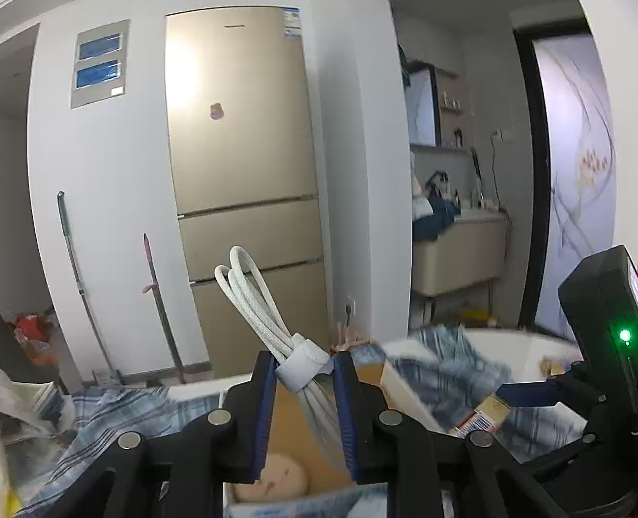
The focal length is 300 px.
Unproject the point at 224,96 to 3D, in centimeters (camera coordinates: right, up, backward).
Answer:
(-32.4, 58.5, -92.8)

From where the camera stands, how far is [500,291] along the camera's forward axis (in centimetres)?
201.0

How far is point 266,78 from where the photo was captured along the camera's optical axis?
3.154 feet

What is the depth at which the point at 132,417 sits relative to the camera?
33.3 cm

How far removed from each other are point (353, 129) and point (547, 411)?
1308 mm

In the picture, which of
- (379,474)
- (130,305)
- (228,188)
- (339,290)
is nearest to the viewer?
(379,474)

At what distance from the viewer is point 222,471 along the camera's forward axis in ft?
0.19

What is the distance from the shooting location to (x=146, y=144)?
4.214ft

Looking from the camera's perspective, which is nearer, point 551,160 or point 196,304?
point 196,304

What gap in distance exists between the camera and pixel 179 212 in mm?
970

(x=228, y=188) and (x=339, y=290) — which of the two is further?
(x=339, y=290)

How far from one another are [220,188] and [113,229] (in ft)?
2.60

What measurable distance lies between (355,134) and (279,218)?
0.57 m

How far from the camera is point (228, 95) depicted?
931 mm

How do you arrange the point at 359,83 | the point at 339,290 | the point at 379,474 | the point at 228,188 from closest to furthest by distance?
the point at 379,474 → the point at 228,188 → the point at 359,83 → the point at 339,290

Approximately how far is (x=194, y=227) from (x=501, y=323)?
84.94 inches

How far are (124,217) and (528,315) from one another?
2640 mm

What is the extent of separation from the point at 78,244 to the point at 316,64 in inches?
65.60

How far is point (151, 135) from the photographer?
4.212 feet

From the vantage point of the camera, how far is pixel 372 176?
1.29 meters

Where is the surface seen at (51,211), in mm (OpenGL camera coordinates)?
(-1432, 295, -1142)

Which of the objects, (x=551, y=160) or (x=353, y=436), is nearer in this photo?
(x=353, y=436)

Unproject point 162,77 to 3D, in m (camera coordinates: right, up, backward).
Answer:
(-0.797, 0.974, -1.219)
